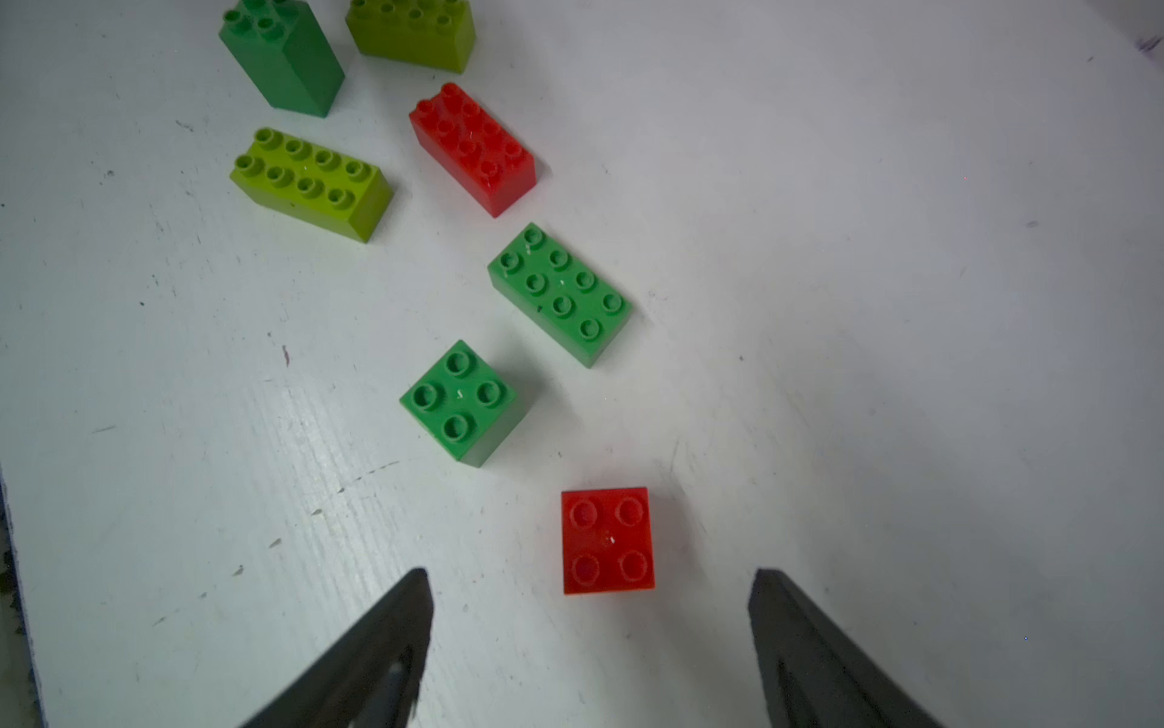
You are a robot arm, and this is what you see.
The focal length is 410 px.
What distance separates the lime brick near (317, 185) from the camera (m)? 0.196 m
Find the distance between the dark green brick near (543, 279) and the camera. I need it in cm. 18.9 cm
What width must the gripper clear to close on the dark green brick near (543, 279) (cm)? 3.4 cm
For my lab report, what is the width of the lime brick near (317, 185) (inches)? 1.4 in
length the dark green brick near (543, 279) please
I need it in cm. 6.4 cm
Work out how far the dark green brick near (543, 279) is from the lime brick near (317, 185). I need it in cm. 11.8 cm
